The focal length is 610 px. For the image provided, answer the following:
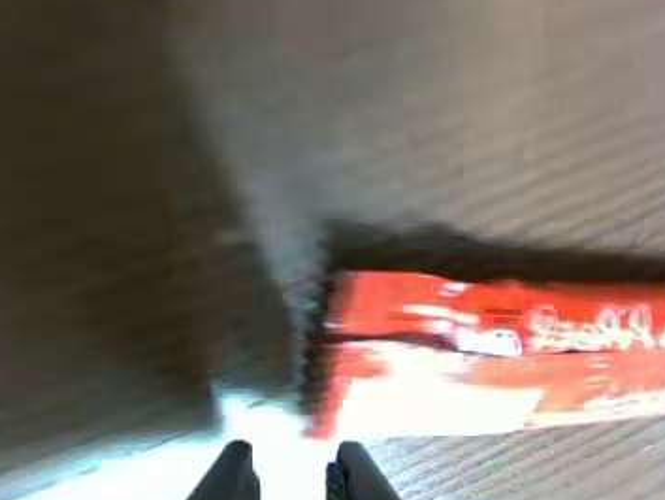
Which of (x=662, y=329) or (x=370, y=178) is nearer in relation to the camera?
(x=370, y=178)

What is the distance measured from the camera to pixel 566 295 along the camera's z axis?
0.364 ft

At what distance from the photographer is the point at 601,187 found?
0.374ft

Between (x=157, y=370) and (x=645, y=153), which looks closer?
(x=157, y=370)

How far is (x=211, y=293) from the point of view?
3.52 inches

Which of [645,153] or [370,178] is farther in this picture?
[645,153]

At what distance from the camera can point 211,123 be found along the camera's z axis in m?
0.081

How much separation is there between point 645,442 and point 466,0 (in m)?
0.114

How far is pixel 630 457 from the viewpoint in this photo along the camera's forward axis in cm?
14.9

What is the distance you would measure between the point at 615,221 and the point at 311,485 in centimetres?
7.5

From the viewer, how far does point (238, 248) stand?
8.9 cm

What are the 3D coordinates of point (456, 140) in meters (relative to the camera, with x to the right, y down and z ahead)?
(0.019, -0.017, 0.098)

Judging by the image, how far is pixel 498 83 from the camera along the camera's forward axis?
9.7cm

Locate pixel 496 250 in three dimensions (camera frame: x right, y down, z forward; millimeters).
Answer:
(28, 0, 109)

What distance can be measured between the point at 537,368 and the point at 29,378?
0.083m

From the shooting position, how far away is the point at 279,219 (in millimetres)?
90

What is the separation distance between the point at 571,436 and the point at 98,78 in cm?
12.0

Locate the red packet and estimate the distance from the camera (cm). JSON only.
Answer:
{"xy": [530, 370], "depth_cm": 10.9}
